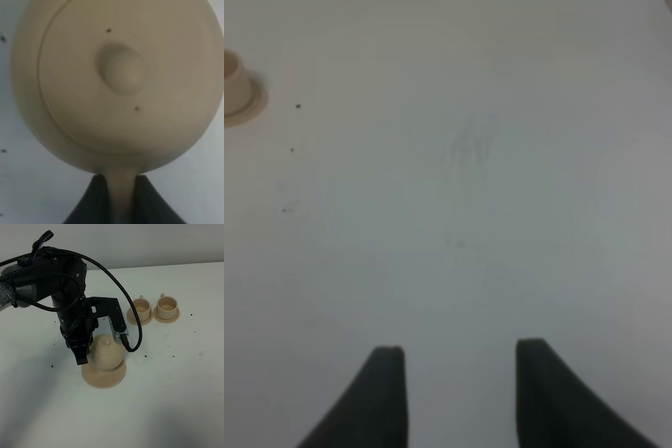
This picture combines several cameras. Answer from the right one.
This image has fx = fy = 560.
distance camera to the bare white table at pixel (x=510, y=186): 46 centimeters.
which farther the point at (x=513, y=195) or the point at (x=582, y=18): The point at (x=582, y=18).
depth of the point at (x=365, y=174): 47 centimeters.
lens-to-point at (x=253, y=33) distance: 61 centimeters.
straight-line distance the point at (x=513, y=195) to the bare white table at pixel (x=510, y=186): 1 centimeter.
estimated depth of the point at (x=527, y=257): 42 centimeters.
